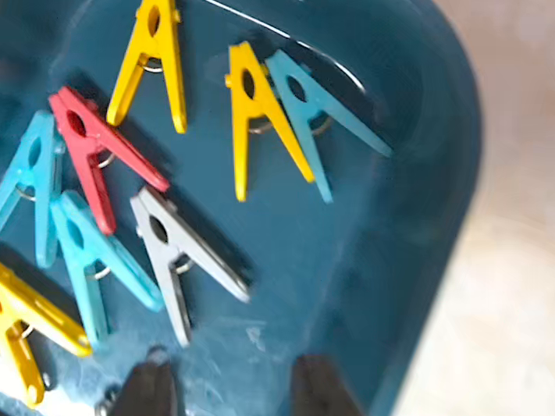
> I want to know how far the box at [435, 143] is from the camera. Tell me briefly.
About 17.7 cm from the camera.
> How far is the surface at [293, 79] from where the picture was taken? Tell me briefly.
It's roughly 20.4 cm from the lens.
> What's the camera depth reading for the surface at [549, 94]? Tell me briefly.
I'd say 22.0 cm.
